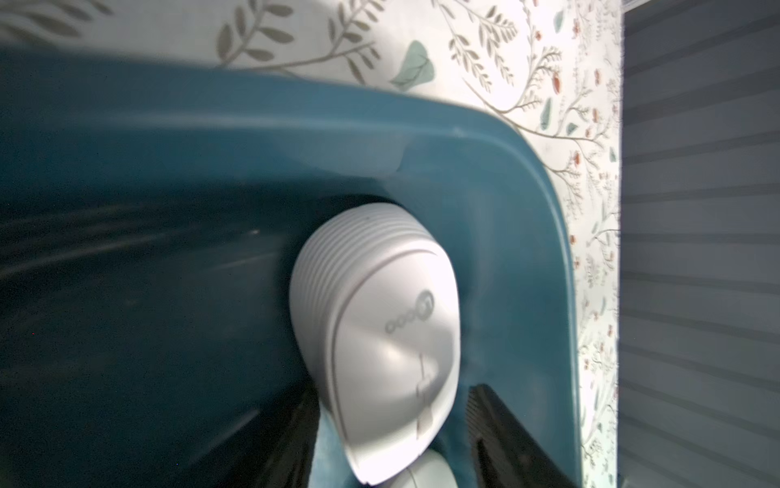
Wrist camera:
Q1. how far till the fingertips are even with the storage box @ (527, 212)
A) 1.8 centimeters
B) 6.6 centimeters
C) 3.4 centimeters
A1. A

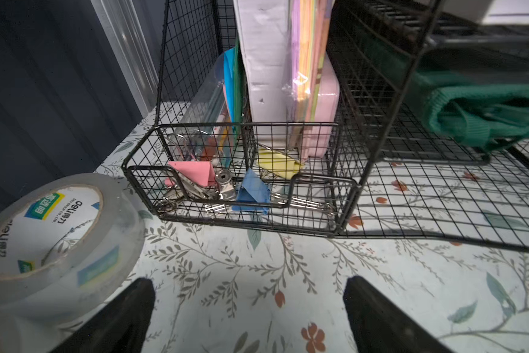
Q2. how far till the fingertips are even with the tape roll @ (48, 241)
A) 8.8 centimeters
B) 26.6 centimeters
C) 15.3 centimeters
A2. A

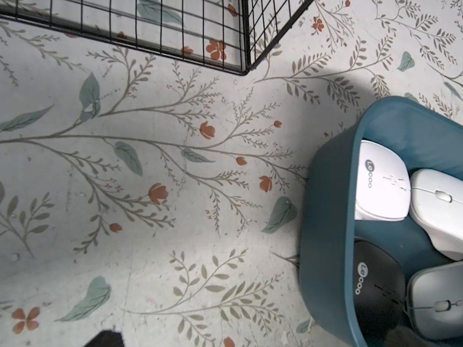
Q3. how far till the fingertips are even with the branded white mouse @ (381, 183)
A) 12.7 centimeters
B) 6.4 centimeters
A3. A

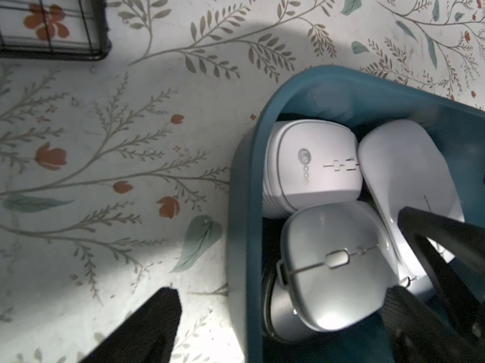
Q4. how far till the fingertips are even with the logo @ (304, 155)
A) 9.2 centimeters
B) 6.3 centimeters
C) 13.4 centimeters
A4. B

